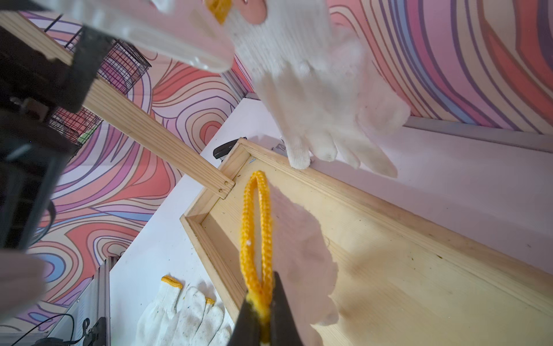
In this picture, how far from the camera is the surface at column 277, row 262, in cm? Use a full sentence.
The distance between the lens and the surface at column 277, row 262 is 12.2 cm.
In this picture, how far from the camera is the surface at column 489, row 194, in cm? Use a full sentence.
The distance between the lens and the surface at column 489, row 194 is 23.3 cm.
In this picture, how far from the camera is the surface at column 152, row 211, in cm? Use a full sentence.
The distance between the lens and the surface at column 152, row 211 is 71.0 cm.
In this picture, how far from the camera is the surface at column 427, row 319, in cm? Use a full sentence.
The distance between the lens and the surface at column 427, row 319 is 20.5 cm.
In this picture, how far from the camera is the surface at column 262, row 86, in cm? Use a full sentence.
The distance between the lens and the surface at column 262, row 86 is 17.3 cm.
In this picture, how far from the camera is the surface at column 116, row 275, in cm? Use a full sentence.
The distance between the lens and the surface at column 116, row 275 is 58.5 cm.
